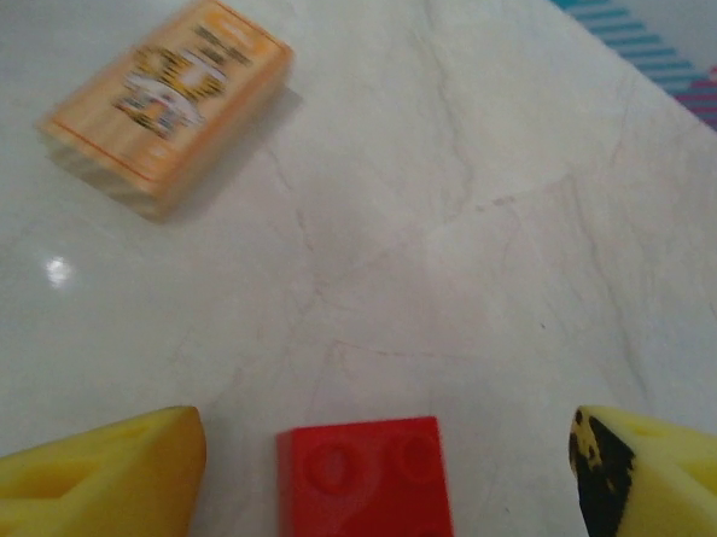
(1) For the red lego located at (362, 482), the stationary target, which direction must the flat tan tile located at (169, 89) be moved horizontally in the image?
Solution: right
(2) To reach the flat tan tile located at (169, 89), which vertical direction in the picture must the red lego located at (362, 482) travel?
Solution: up
